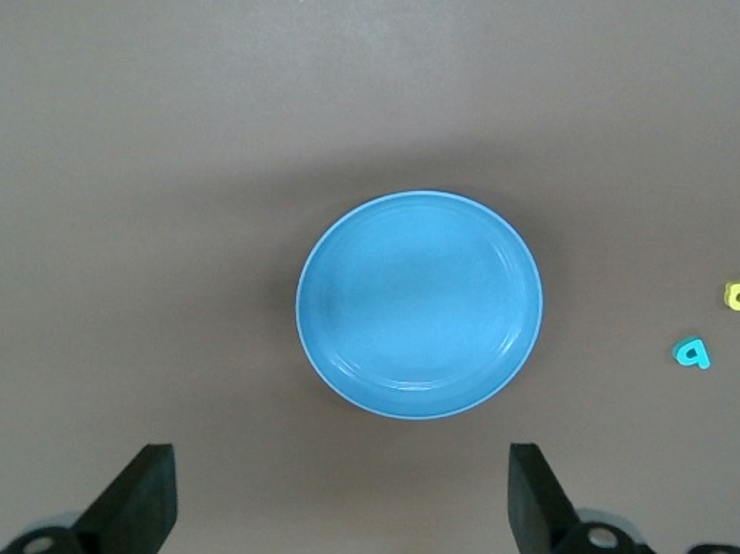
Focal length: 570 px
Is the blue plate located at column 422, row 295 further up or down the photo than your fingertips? up
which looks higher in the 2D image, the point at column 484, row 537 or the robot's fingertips the robot's fingertips
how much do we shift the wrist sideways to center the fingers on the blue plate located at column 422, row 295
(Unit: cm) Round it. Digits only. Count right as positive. 5
